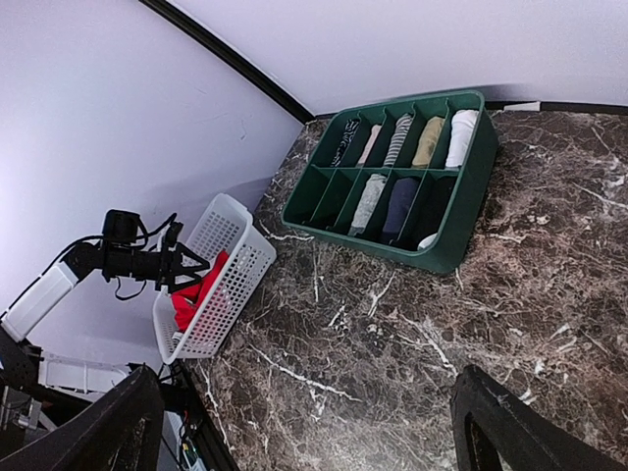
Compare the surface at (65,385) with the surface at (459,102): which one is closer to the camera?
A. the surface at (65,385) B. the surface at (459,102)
B
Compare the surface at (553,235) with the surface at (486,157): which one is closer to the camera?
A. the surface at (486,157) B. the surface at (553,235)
B
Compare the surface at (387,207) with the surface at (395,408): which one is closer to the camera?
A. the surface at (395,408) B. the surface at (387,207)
A
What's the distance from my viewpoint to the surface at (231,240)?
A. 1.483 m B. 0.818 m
B
